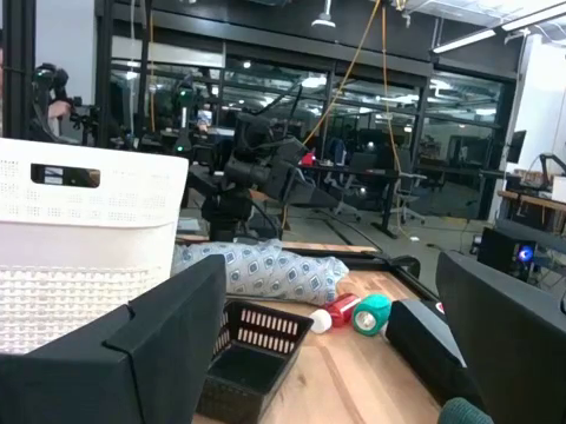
Measured from the camera, the spot at pixel (427,159) is 448 cm away.
The distance between the lens and the spot at pixel (41,196) is 53 cm.
Relative to the camera, the spot at pixel (221,230) sits at a depth of 76 cm.
From the camera, the spot at pixel (419,169) is more distant than the spot at pixel (521,207) by 136 cm.
The distance from the camera to the spot at pixel (132,44) is 336 cm.
As the crow flies, the spot at pixel (132,44) to the spot at pixel (521,207) is 362 cm.
The vector from the spot at pixel (221,230) to the spot at pixel (427,159) has a length of 420 cm.
